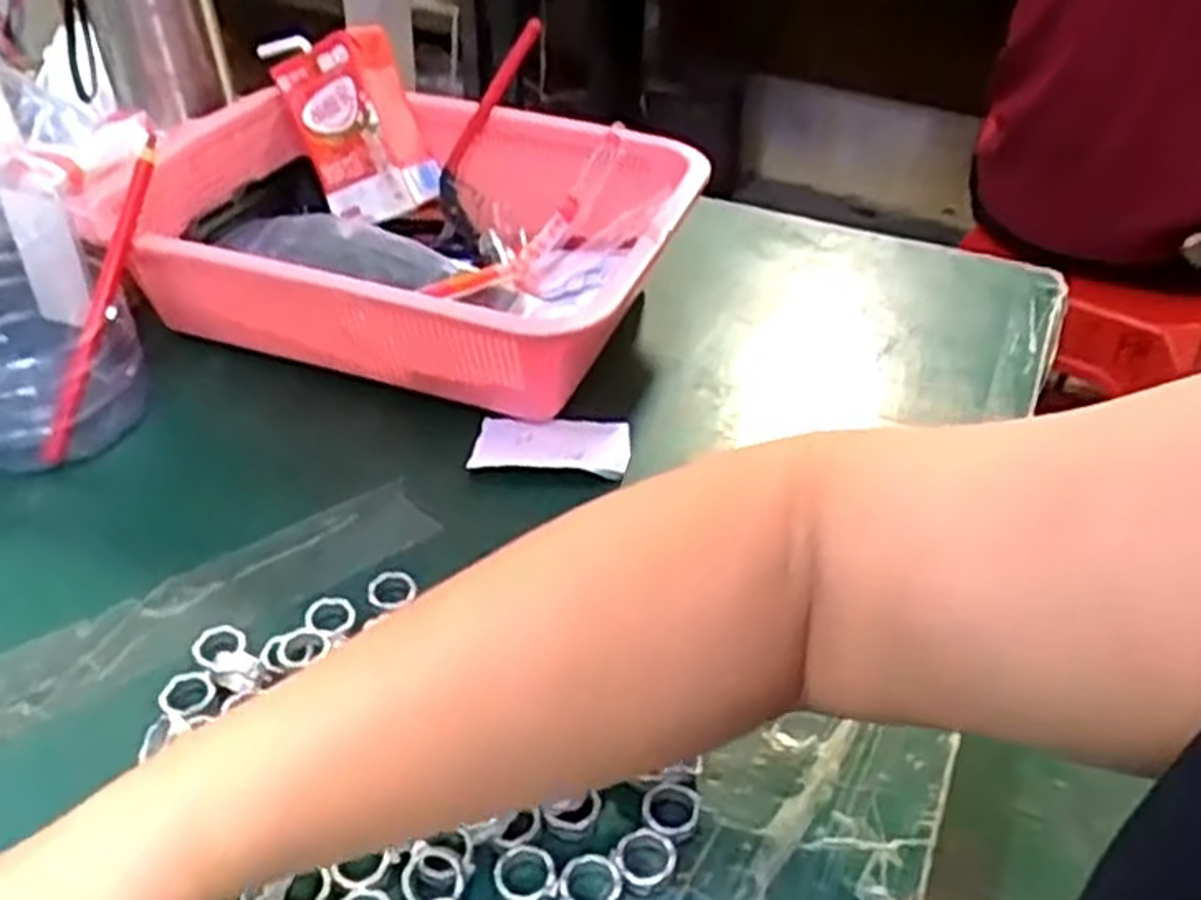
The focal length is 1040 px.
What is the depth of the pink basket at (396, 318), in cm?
60.4
